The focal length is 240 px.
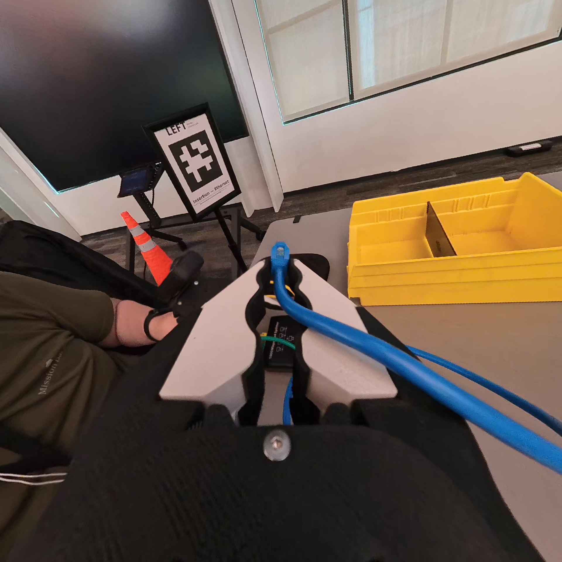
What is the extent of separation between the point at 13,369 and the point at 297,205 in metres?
2.638

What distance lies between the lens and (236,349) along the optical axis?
3.07 inches

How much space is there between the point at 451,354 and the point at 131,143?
1860 mm

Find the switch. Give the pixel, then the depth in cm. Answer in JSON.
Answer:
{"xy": [281, 358], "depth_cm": 34.0}

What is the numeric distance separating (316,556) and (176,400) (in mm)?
44

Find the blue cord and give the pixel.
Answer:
[395, 365]

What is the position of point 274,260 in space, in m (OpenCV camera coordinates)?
(-0.004, -0.011, 0.133)

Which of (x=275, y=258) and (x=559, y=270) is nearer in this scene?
(x=275, y=258)

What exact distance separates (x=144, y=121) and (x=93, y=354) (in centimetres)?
148.1

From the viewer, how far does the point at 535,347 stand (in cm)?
28.8

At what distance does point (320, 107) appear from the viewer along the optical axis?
7.804 ft

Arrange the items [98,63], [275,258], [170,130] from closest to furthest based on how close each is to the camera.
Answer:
[275,258], [170,130], [98,63]

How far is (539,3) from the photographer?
174.0cm

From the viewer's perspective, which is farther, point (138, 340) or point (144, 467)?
point (138, 340)

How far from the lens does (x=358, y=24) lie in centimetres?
198.0

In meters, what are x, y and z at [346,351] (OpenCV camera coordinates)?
(0.022, 0.023, 0.078)

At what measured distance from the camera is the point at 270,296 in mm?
377

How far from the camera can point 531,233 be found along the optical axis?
38.2cm

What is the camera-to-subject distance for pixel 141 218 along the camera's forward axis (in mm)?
3549
